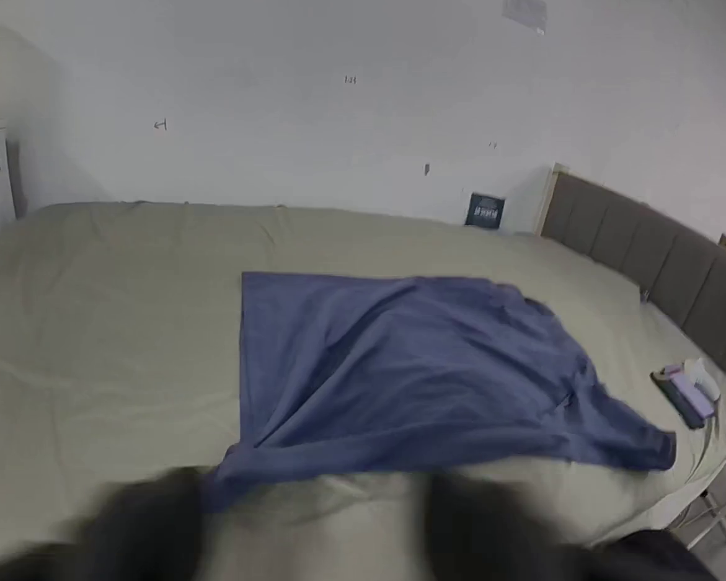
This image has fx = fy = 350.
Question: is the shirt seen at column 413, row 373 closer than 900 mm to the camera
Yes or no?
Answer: yes

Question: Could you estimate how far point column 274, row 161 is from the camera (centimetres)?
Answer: around 116.3 cm

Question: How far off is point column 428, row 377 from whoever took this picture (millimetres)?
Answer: around 447 mm

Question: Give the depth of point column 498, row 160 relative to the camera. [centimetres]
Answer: around 136.4 cm

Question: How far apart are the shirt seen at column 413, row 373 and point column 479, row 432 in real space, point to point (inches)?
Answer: around 4.5 in

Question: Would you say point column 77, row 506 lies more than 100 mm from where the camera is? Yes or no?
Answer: yes

